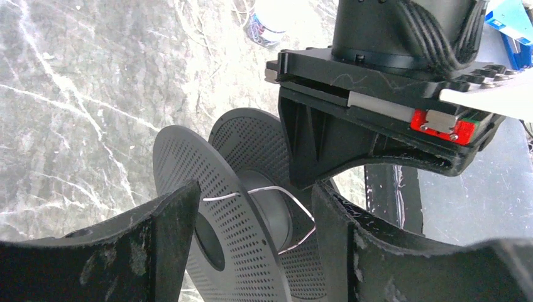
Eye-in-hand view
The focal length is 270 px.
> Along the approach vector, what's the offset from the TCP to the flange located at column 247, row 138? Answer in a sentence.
To be level with the flange located at column 247, row 138, the gripper must still advance 0.079 metres.
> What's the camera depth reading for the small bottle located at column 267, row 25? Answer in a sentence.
The camera is separated from the small bottle located at column 267, row 25 by 0.389 metres.
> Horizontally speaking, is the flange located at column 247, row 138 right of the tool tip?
No.
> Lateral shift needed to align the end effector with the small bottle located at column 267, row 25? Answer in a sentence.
The sideways correction needed to align the end effector with the small bottle located at column 267, row 25 is 0.005 metres right.
